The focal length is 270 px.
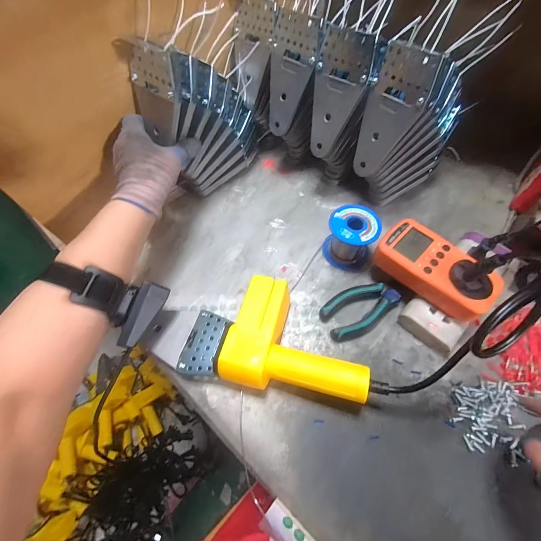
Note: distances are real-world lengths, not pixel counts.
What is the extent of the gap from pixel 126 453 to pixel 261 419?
84.5 centimetres

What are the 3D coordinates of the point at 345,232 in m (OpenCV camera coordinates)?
(0.093, -0.046, 0.336)

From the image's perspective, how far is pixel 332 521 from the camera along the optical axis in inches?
9.76

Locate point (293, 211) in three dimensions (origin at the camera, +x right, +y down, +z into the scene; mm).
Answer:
(37, -94, 432)

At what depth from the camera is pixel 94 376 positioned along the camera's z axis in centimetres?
97.5

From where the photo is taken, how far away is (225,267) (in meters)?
0.386

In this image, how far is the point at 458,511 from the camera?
0.247m

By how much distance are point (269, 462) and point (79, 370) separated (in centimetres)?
19.9

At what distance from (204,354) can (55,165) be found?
0.929 feet

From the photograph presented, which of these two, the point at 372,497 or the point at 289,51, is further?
the point at 289,51

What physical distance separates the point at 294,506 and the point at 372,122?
16.40 inches

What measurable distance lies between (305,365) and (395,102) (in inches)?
11.81

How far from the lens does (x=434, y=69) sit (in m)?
0.267

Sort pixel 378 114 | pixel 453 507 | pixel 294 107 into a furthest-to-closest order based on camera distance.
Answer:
pixel 294 107 → pixel 378 114 → pixel 453 507

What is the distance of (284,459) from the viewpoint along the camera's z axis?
0.270 meters

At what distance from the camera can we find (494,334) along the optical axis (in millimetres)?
329

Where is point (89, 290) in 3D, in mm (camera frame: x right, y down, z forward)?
(-161, 18, 244)

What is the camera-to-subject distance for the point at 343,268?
0.380 m

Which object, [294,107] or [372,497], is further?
[294,107]

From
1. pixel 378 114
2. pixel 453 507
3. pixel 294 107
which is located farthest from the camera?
pixel 294 107

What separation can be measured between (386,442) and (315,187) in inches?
14.25

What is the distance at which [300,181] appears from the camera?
1.516 ft
